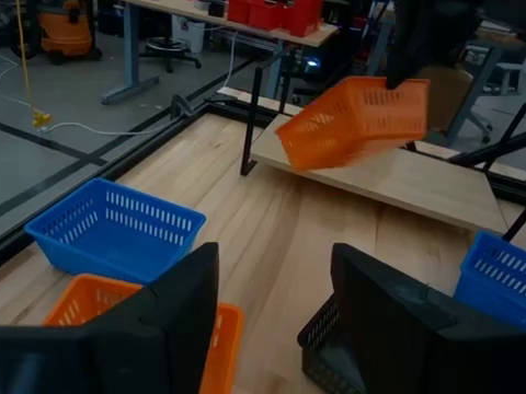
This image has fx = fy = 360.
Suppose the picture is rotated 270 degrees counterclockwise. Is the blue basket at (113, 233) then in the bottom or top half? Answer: top
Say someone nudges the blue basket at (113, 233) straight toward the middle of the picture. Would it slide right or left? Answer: right
